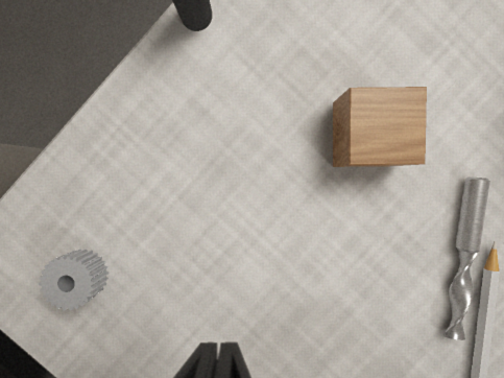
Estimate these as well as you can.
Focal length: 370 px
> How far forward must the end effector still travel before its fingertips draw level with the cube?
8.1 centimetres in the pointing direction.
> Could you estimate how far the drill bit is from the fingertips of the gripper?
The gap is 17.1 centimetres.
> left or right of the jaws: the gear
Pretty sure it's left.
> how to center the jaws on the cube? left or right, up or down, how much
7.3 centimetres to the right and 7.7 centimetres up to line up with the cube.
